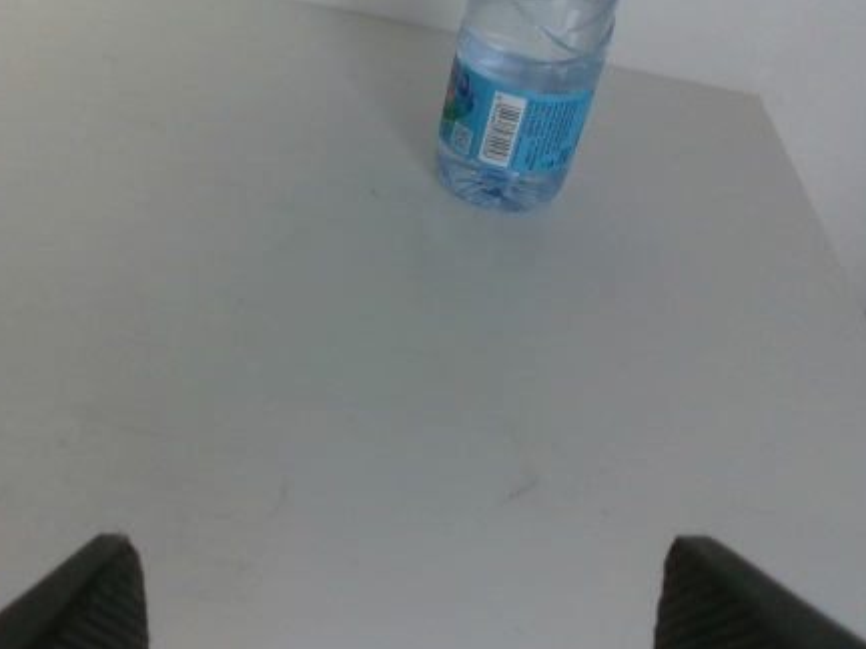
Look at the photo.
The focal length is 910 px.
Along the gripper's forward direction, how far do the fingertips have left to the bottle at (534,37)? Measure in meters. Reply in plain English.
Something like 0.30 m.

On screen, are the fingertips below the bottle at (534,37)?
Yes.

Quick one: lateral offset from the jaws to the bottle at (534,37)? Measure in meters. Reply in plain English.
Roughly 0.06 m right.

